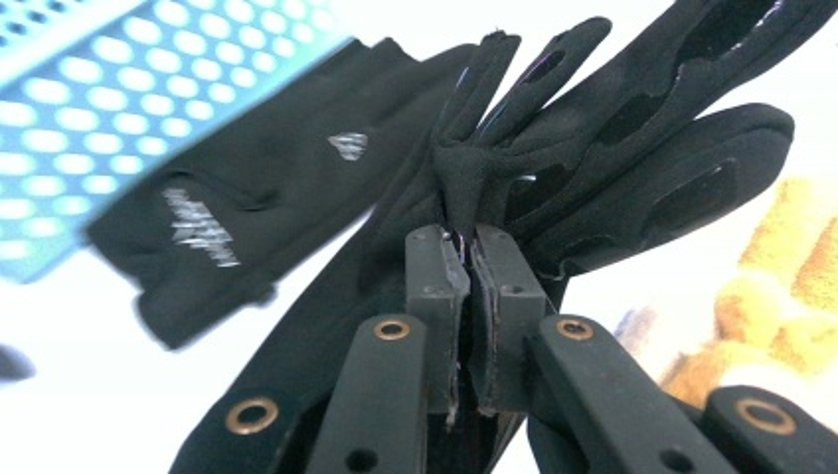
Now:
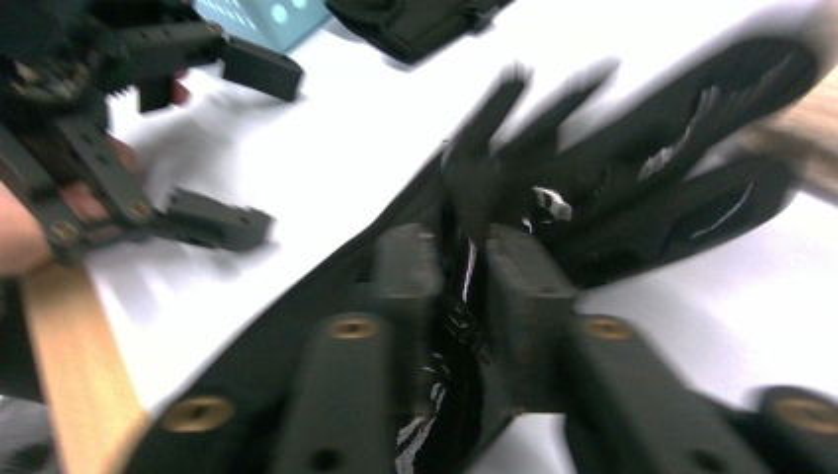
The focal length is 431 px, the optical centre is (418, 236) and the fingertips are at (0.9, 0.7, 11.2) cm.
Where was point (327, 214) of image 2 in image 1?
out of view
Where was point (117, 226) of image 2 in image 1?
out of view
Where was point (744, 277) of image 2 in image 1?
out of view
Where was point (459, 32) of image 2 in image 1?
[241, 298]
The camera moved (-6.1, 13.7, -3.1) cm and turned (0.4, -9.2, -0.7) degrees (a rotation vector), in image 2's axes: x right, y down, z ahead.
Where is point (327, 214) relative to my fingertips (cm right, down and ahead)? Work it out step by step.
Same point in image 1: out of view, so can't triangulate
Estimated depth ≈ 19.1 cm
Right of the camera = (x − centre x) × depth / focal length = (327 − 418) × 19.1 / 431 = -4.0 cm
Down from the camera = (y − centre y) × depth / focal length = (214 − 236) × 19.1 / 431 = -1.0 cm
From the fingertips = (right, down, depth) − fingertips = (-4.0, -1.0, 19.1) − (0.9, 0.7, 11.2) = (-4.9, -1.7, 7.9) cm
Between the fingers? no
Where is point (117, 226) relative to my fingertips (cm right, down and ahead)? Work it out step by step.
Same point in image 1: out of view, so can't triangulate
Estimated depth ≈ 15.4 cm
Right of the camera ≈ -10.9 cm
Down from the camera ≈ -0.4 cm
From the fingertips = (right, down, depth) − fingertips = (-10.9, -0.4, 15.4) − (0.9, 0.7, 11.2) = (-11.8, -1.1, 4.2) cm
Between the fingers? no
